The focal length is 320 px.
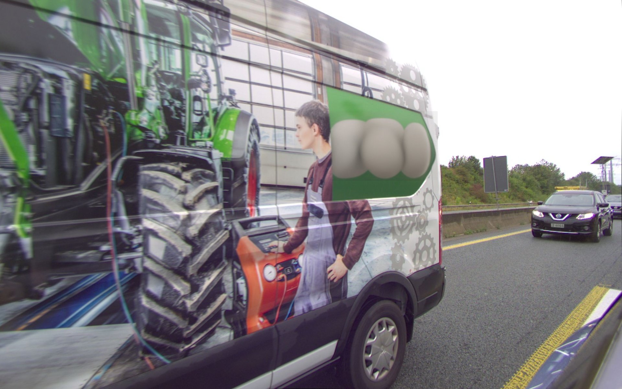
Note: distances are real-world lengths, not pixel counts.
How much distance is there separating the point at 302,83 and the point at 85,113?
3.21 feet

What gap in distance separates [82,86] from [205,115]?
499 millimetres

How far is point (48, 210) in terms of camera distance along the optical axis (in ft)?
3.55

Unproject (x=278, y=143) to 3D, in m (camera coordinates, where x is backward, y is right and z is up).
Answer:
(-1.59, -0.14, 0.23)

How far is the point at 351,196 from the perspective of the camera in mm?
1998

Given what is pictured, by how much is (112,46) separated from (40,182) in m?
0.55

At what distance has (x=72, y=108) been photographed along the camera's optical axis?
120 centimetres

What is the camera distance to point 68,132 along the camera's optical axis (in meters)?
1.11

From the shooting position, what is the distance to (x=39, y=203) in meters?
1.05

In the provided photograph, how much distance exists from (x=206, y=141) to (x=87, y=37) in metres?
0.56

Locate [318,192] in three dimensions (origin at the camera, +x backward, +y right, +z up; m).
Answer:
(-1.72, 0.06, -0.01)

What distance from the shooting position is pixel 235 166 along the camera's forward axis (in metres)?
1.42

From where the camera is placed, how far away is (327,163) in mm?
1786

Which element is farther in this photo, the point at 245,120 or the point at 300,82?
the point at 300,82

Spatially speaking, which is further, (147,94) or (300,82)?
(300,82)

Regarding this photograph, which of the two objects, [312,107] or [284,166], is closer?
[284,166]

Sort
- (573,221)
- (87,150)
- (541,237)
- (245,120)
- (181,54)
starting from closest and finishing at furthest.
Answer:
(87,150) < (181,54) < (245,120) < (573,221) < (541,237)

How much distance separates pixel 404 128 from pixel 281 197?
137cm

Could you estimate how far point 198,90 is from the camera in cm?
140

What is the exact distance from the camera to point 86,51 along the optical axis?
1222 mm

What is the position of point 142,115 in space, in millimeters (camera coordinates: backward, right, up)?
(-1196, -611, 267)

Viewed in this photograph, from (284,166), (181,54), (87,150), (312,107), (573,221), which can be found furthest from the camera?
(573,221)

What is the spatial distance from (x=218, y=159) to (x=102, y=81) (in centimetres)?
50
